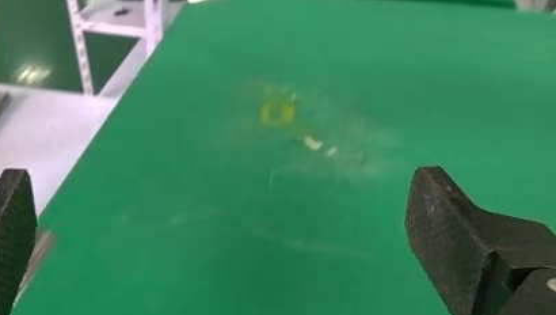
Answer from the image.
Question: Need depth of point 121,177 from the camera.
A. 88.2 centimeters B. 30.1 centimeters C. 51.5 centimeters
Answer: C

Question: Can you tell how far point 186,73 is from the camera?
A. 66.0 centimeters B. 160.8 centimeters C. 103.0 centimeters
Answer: A

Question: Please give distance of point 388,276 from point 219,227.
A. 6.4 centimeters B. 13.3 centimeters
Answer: B

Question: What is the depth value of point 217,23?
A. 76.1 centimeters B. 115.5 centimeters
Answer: A

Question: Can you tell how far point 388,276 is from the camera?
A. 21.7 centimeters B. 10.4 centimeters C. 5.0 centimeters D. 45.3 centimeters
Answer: D

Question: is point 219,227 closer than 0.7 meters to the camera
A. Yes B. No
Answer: A

